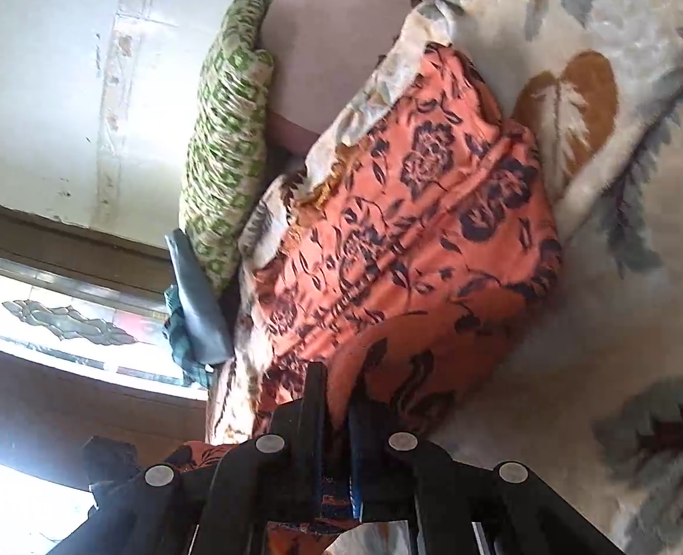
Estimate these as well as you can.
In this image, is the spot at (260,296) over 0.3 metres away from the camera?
yes
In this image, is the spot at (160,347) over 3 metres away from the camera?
no
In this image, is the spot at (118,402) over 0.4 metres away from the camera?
yes
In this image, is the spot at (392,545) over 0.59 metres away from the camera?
no
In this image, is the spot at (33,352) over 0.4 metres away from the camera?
yes
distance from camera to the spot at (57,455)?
approximately 808 millimetres
